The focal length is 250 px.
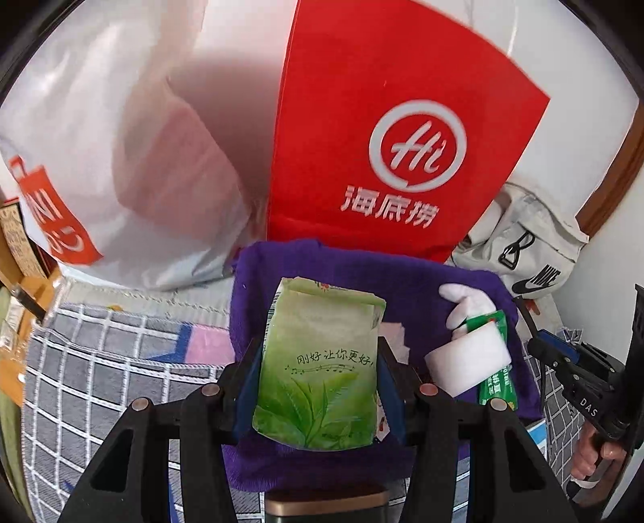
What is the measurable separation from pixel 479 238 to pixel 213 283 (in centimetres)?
32.6

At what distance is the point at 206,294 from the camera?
224mm

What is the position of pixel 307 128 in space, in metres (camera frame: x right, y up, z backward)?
(-0.007, 0.111, -0.156)

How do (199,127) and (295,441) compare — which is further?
(199,127)

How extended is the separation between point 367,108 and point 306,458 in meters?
0.262

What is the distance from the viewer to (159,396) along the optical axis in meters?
0.160

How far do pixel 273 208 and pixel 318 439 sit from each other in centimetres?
19.6

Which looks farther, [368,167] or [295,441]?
[368,167]

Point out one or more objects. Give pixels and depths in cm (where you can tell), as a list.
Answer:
- grey checked cover (100, 362)
- green tissue pack (318, 369): 9.6 cm
- red paper bag (402, 120): 14.6 cm
- white plastic bag (100, 140)
- purple towel (406, 277): 26.4 cm

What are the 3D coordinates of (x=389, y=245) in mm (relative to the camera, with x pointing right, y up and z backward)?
(76, 37, -256)

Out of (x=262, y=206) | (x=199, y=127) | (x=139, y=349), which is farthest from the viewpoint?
(x=262, y=206)

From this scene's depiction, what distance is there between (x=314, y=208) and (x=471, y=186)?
154 mm

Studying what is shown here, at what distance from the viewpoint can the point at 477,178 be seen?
182 mm

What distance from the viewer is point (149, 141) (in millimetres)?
95

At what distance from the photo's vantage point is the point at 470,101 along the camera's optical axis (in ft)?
0.404

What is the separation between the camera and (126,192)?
0.096 metres

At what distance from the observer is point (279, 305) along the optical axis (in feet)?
0.352

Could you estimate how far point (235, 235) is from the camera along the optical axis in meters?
0.227
